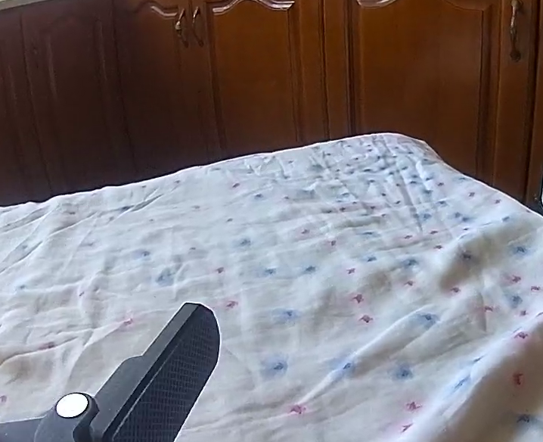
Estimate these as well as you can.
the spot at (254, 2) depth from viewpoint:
102.0 cm
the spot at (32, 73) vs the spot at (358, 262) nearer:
the spot at (358, 262)
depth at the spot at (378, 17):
82.9 cm
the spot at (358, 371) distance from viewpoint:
24.4 cm
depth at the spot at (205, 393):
24.6 cm
